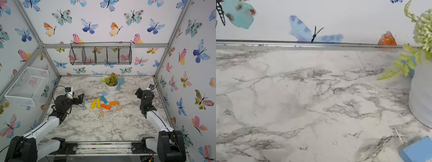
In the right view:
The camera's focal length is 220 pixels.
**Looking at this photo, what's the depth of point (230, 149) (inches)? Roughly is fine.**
about 12 inches

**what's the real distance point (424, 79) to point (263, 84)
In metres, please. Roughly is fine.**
about 0.28 metres

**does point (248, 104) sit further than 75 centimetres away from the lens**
nope

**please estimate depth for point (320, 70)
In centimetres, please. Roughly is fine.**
about 46 centimetres

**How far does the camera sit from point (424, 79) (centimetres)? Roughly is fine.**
about 35 centimetres

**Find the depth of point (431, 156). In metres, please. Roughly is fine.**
about 0.34 metres

